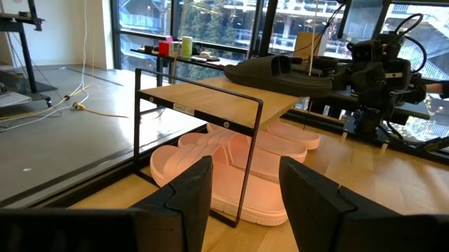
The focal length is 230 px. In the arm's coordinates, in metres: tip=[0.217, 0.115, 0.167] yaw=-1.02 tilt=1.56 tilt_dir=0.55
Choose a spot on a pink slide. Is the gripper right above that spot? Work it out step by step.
Pink slide: pixel (264, 212)
Spot straight below the gripper: below the image
Gap right in the image: about 0.064 m
Gap up in the image: about 0.162 m
Image right, in the arm's axes = (cos(yaw), sin(yaw)) = (cos(-1.02), sin(-1.02)) = (0.523, -0.852)
Image up, in the arm's axes = (-sin(yaw), cos(yaw)) = (0.852, 0.523)
Move = gap right * image right + gap up * image up = 0.064 * (0.523, -0.852) + 0.162 * (0.852, 0.523) = (0.171, 0.030) m
Target = tip + move = (0.217, 0.115) + (0.171, 0.030) = (0.388, 0.145) m
Length of the move = sqrt(0.171^2 + 0.030^2) = 0.174 m
Lined up (within 0.02 m)? 0.174 >= 0.02, so no
